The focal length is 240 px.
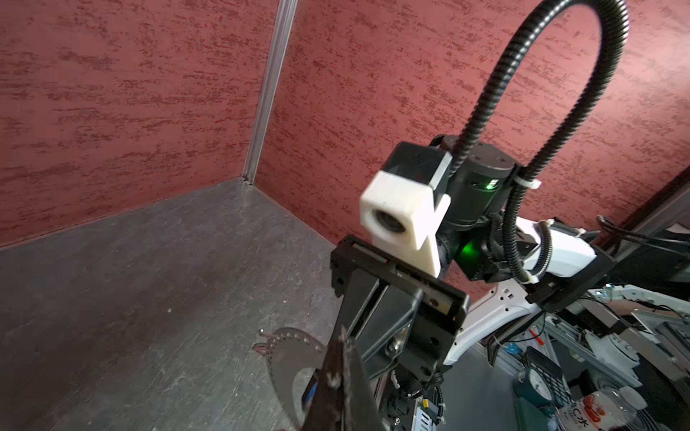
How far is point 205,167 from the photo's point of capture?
770 mm

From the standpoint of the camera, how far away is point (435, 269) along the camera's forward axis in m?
0.17

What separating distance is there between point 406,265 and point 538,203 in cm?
63.0

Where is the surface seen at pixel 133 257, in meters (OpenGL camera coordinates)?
(-0.452, -0.088, -0.525)

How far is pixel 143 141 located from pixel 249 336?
1.587 feet

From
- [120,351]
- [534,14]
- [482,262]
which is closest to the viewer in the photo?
[534,14]

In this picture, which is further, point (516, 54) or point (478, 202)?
point (478, 202)

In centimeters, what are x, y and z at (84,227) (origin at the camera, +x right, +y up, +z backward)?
(-56.2, -2.8, -52.9)

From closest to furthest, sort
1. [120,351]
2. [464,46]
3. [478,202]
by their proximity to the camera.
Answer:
[478,202]
[120,351]
[464,46]

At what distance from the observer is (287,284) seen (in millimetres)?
642

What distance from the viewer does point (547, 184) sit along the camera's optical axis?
0.59 m

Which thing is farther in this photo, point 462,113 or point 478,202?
point 462,113

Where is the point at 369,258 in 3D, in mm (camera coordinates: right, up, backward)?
(20, -31, -182)

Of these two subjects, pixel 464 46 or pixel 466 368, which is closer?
pixel 464 46

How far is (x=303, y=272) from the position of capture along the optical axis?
2.283 feet

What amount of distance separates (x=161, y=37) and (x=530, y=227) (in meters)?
0.72

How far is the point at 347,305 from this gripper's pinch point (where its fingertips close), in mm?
62

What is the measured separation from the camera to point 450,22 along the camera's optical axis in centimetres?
57.1

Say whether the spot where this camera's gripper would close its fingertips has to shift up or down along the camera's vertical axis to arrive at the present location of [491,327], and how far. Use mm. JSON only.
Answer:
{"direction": "down", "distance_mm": 137}

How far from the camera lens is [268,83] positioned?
0.79 m

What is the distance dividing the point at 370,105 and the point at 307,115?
0.22 meters

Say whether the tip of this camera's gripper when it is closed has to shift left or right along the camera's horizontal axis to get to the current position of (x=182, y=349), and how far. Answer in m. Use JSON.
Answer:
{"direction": "left", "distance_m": 0.288}

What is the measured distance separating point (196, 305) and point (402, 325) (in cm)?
50.6

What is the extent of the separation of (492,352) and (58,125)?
1153mm

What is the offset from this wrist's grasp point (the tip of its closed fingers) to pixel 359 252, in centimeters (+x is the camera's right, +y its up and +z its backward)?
(1.4, 2.3, -9.2)

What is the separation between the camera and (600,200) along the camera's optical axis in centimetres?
56.4

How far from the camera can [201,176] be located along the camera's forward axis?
782 mm
